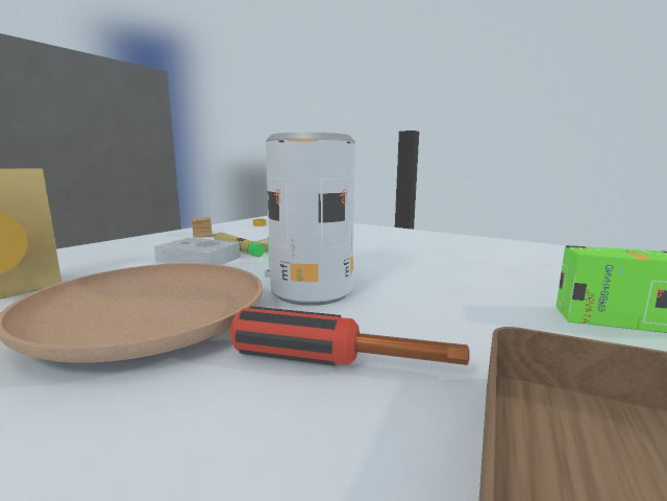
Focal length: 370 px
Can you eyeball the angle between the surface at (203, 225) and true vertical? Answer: 1°
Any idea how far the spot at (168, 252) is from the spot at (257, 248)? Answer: 9.1 centimetres
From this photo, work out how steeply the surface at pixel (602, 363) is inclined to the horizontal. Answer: 90°
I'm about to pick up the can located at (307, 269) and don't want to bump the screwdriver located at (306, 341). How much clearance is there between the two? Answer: 5.5 centimetres
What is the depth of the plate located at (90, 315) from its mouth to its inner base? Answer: 1.4 centimetres
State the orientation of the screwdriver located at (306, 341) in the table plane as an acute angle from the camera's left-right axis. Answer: 13°
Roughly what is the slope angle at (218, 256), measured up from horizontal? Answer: 89°
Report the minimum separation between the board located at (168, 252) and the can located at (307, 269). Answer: 8.9 centimetres
